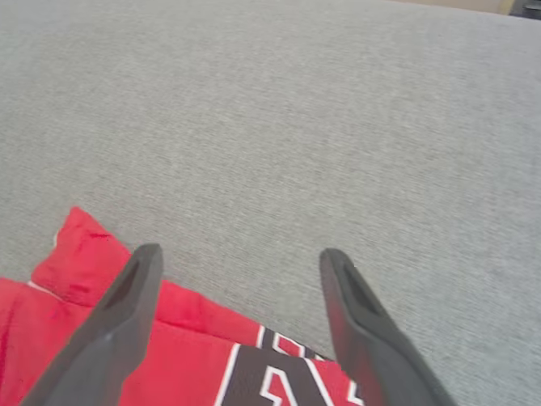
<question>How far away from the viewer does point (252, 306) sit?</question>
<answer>229 mm</answer>
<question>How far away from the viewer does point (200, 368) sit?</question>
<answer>193 mm</answer>
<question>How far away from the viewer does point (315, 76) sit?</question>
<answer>316 mm</answer>
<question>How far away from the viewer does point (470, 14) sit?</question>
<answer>354 mm</answer>
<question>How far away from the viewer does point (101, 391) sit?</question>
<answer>65 mm</answer>
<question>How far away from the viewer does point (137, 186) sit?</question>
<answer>275 mm</answer>
